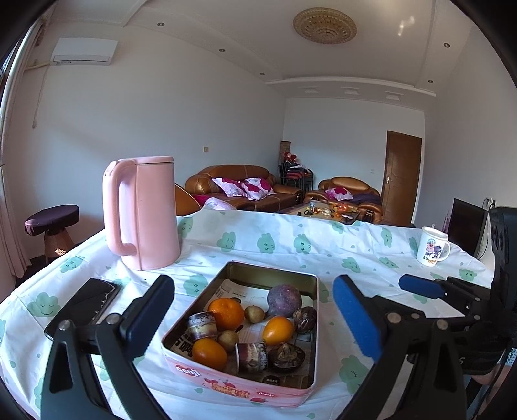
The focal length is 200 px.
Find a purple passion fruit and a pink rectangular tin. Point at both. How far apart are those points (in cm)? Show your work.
Purple passion fruit: pixel (284, 300), depth ≈ 24.1 cm
Pink rectangular tin: pixel (226, 386), depth ≈ 13.1 cm
Offset across the image ≈ 8.0 cm
Depth offset = 24.1 − 13.1 = 11.0 cm
Straight-line distance = √(offset across the image² + depth offset²) = √(8.0² + 11.0²) = 13.6 cm
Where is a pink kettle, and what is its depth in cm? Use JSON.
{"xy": [142, 213], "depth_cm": 31.6}
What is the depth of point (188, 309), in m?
0.201
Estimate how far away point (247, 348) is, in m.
0.170
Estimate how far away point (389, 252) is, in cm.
47.8
